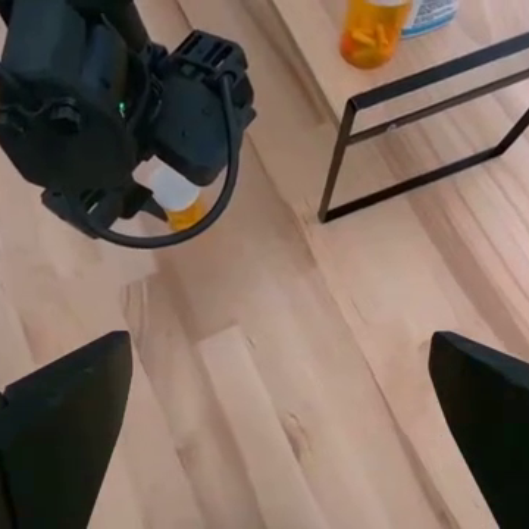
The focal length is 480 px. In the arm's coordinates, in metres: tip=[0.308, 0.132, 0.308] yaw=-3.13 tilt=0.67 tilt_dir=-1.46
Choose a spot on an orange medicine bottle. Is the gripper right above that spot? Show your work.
Orange medicine bottle: at (365, 34)
Going straight down, the gripper lands at: (282, 403)
Error right in the image ≈ 0.060 m
Error up in the image ≈ 0.233 m
Image right, in the arm's axes = (cos(yaw), sin(yaw)) = (cos(-3.13), sin(-3.13)) = (-1.000, -0.012)
Image up, in the arm's axes = (-sin(yaw), cos(yaw)) = (0.012, -1.000)
Move = error right × image right + error up × image up = 0.060 × (-1.000, -0.012) + 0.233 × (0.012, -1.000) = (-0.057, -0.234) m
Target = tip + move = (0.308, 0.132) + (-0.057, -0.234) = (0.251, -0.102) m
Length of the move = √((-0.057)² + (-0.234)²) = 0.241 m
Lined up (within 0.02 m)? 0.241 ≥ 0.02, so no
